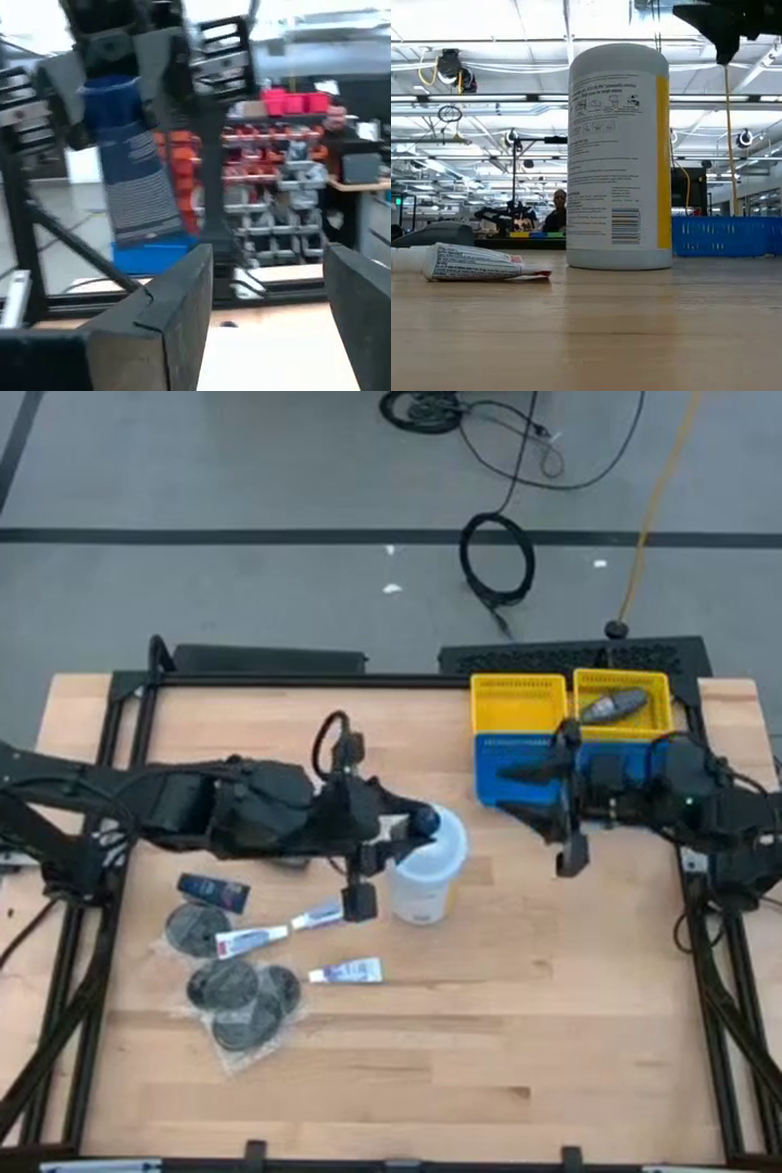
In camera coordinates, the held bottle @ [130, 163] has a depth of 0.200 m.
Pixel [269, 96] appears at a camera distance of 2.164 m.
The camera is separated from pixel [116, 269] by 0.687 m.
